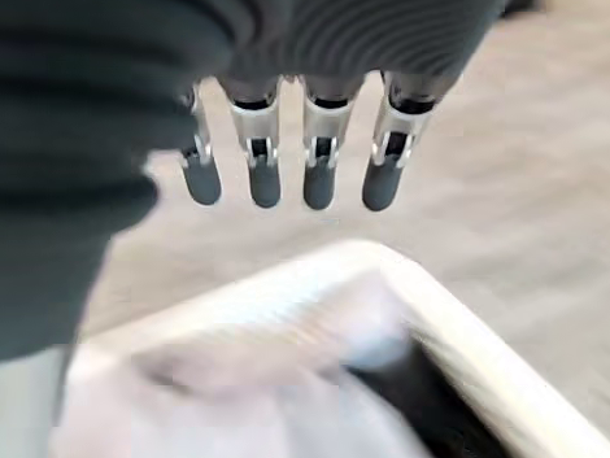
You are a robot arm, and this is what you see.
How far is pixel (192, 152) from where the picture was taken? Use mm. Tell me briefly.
The camera sees pixel (192, 152) at a depth of 173 millimeters.
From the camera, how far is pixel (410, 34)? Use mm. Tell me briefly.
From where the picture was taken, pixel (410, 34) is about 85 millimeters away.
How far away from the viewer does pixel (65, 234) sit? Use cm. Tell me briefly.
From the lens, pixel (65, 234) is about 6.0 centimeters away.
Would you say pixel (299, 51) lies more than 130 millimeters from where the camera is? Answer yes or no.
no
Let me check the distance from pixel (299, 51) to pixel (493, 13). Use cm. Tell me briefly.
Taking depth into account, pixel (299, 51) and pixel (493, 13) are 3.9 centimeters apart.
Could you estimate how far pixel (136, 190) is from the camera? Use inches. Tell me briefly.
From the lens, pixel (136, 190) is about 2.6 inches away.
